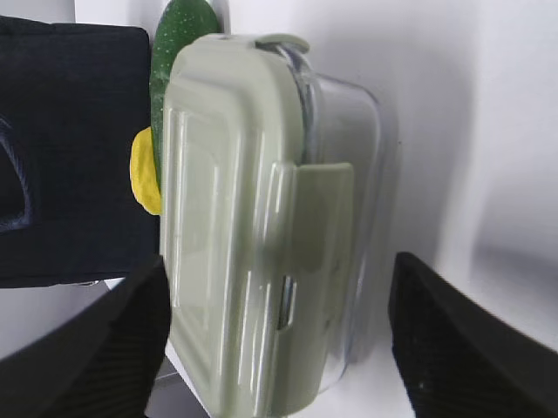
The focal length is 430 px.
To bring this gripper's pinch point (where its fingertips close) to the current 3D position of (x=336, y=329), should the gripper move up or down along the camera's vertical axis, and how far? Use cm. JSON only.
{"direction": "down", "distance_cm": 2.7}

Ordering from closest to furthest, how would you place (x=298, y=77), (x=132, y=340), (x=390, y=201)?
(x=132, y=340)
(x=298, y=77)
(x=390, y=201)

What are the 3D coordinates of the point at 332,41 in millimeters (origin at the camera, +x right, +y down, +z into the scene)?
(22, -66, 186)

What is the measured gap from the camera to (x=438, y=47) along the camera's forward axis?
0.458 feet

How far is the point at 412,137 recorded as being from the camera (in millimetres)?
151

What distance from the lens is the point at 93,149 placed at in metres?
0.376

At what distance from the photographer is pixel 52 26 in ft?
1.198

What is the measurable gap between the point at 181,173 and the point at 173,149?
1.1cm

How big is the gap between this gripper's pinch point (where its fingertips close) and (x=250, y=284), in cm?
1.5

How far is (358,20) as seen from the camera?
0.171m

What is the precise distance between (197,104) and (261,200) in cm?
5.3

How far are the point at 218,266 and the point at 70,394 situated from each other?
84 millimetres

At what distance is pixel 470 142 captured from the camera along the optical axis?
0.432 ft

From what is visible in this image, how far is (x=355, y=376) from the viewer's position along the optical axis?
18.8cm

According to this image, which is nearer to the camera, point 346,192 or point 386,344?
point 346,192

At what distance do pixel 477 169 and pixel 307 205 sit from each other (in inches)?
2.10

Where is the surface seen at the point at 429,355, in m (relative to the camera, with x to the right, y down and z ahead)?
(0.032, 0.035, 0.092)

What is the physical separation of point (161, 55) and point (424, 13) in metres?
0.174

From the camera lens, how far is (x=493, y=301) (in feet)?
0.422

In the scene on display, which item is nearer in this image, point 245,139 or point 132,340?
point 132,340

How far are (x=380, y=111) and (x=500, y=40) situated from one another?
0.042 meters

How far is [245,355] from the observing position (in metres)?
0.140

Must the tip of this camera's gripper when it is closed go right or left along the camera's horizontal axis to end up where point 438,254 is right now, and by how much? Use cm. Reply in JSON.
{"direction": "right", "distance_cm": 5.4}

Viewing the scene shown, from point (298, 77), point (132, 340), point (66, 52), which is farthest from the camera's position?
point (66, 52)

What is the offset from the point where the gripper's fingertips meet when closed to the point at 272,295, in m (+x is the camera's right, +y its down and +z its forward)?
(-0.001, 0.005, 0.007)

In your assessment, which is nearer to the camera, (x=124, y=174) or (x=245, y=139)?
(x=245, y=139)

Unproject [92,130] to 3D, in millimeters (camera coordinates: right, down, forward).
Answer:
(-163, -55, 374)
